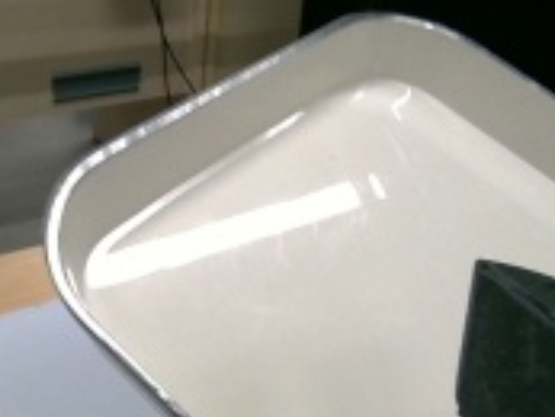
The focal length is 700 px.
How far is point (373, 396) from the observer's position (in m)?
0.16

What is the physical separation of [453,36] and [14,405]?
0.25 metres

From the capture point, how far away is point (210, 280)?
0.544 feet

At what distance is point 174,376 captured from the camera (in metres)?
0.15

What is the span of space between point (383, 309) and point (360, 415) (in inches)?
1.12

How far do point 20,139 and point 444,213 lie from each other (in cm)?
209.0

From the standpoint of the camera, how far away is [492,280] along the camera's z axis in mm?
97

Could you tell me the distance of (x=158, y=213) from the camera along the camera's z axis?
172 mm

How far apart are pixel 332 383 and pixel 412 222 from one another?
5.4 centimetres

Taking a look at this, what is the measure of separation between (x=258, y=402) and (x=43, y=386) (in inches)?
8.58

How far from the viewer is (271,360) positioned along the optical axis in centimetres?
16.0

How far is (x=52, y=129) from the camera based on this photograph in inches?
86.50

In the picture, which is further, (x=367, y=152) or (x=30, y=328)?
(x=30, y=328)

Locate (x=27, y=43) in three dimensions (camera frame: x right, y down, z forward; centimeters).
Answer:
(-49.0, -32.7, 132.8)

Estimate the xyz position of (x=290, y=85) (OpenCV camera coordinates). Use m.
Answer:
(0.003, -0.033, 0.197)

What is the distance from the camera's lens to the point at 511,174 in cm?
21.3

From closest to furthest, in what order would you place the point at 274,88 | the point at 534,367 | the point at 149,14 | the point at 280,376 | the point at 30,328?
1. the point at 534,367
2. the point at 280,376
3. the point at 274,88
4. the point at 30,328
5. the point at 149,14

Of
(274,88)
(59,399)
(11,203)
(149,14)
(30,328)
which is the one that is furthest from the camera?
(11,203)

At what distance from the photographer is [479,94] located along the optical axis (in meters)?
0.22

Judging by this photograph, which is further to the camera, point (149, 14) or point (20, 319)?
point (149, 14)

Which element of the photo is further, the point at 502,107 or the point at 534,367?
the point at 502,107

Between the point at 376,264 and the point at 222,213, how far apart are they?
4.1 centimetres

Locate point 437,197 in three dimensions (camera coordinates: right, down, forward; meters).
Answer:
(0.043, -0.003, 0.202)
